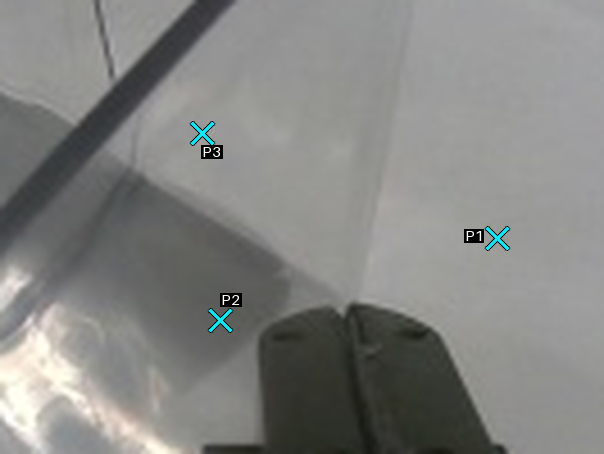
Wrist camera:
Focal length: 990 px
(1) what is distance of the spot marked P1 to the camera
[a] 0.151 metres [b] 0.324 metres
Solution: a
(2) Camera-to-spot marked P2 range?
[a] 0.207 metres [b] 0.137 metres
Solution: b
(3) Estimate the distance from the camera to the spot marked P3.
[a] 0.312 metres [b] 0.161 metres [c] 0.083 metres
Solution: b
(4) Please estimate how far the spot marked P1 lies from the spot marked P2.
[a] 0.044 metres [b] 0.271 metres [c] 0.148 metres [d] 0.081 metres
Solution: a
